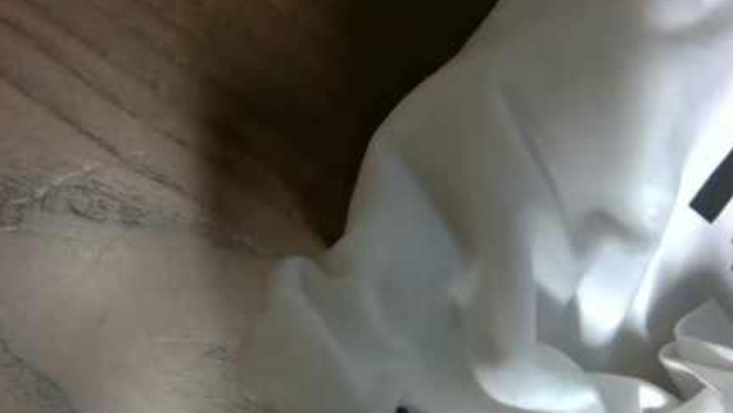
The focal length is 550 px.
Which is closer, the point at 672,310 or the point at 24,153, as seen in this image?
the point at 24,153

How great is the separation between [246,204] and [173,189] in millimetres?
17

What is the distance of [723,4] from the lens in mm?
138

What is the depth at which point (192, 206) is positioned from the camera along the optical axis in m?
0.13

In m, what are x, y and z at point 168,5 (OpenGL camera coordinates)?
(-0.043, 0.043, -0.122)

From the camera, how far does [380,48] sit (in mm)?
134

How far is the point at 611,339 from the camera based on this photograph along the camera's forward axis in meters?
0.15

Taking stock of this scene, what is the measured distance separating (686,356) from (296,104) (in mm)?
131

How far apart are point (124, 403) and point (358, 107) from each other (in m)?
0.10

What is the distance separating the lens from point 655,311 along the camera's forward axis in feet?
0.51

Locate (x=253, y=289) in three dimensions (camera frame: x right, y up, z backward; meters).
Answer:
(-0.029, -0.021, -0.139)

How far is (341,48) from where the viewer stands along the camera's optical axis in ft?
0.43

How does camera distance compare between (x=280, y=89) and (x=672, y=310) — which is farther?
(x=672, y=310)

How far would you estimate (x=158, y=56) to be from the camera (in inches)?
4.86

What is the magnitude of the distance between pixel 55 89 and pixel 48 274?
0.139ft

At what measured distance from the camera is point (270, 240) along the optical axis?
0.451 ft

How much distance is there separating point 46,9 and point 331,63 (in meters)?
0.06

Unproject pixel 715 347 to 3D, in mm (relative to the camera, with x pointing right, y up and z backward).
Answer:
(101, -41, -155)

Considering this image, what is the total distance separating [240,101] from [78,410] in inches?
3.43

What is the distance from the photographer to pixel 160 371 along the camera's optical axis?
13.8 cm
